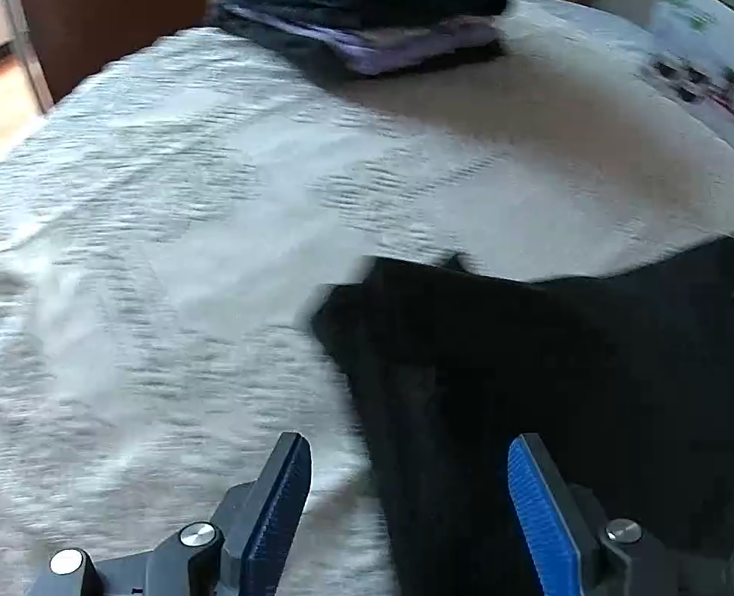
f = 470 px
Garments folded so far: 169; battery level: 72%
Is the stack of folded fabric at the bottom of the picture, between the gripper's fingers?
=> No, the stack of folded fabric is at the top of the picture, at the far side of the pale textured surface.
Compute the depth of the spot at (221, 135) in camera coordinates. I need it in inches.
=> 11.3
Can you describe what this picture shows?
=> A gripper with two fingers is held over a dark piece of cloth on a pale, textured fabric surface, with a stack of folded fabric at the far side.
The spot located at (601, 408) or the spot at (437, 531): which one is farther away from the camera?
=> spot located at (601, 408)
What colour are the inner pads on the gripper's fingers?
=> The inner pads on the gripper's fingers are blue.
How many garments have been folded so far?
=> So far, 169 garments have been folded.
